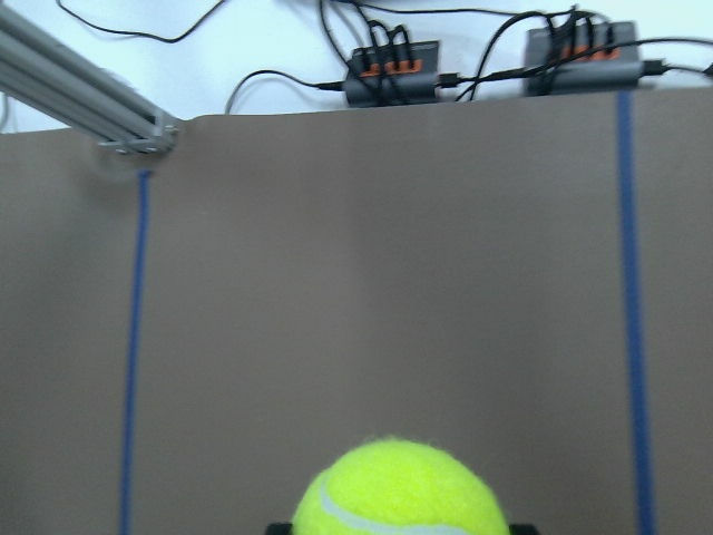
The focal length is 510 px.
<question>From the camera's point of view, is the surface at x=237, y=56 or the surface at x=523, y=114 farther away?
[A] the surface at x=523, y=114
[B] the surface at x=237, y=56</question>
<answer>B</answer>
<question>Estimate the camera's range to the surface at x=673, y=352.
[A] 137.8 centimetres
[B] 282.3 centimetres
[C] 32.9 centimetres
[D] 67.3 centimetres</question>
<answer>C</answer>
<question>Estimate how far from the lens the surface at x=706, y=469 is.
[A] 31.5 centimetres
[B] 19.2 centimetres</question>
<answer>A</answer>
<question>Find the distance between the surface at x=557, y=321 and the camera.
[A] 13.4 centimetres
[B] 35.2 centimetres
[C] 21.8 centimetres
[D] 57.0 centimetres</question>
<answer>B</answer>
